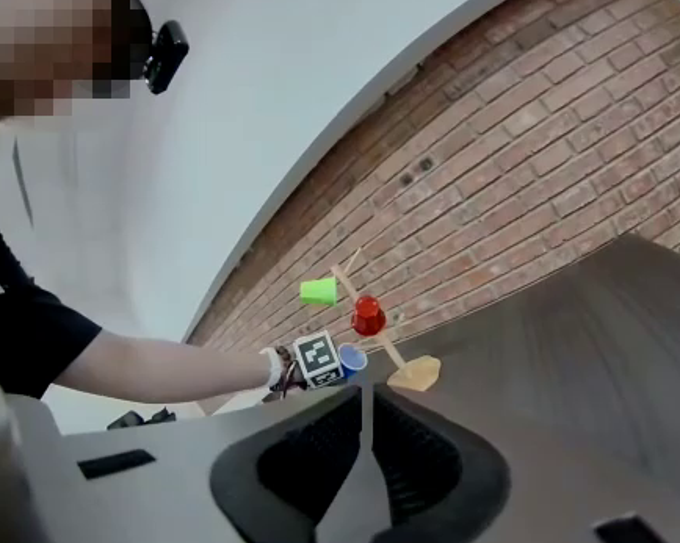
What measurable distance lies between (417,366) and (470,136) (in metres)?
0.62

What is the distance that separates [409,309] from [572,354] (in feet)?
1.72

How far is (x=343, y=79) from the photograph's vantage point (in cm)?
51.7

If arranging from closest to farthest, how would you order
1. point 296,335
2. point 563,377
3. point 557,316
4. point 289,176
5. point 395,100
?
point 563,377
point 557,316
point 395,100
point 289,176
point 296,335

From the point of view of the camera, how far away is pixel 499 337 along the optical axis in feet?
1.48

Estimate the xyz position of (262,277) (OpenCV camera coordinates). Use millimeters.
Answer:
(-386, 31, 1165)

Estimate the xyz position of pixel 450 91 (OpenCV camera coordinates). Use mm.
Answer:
(284, -487, 502)

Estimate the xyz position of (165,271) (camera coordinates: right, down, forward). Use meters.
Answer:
(-1.353, 0.001, 1.652)

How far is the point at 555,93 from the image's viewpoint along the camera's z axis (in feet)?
1.17

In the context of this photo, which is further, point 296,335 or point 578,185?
point 296,335

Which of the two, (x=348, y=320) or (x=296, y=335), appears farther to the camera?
(x=296, y=335)

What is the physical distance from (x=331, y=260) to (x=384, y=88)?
0.59 meters

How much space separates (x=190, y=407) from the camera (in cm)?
326.4

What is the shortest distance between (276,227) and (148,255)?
5.495 ft

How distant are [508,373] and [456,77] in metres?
0.72

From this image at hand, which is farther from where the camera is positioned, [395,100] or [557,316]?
[395,100]

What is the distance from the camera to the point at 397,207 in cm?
69.1

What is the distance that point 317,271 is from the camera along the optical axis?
94.7 cm

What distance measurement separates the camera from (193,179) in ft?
3.42

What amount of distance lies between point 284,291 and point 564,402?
1054 millimetres

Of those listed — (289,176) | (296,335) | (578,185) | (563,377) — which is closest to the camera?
(563,377)

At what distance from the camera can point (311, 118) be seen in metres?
0.60

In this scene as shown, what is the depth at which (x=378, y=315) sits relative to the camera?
45.5cm
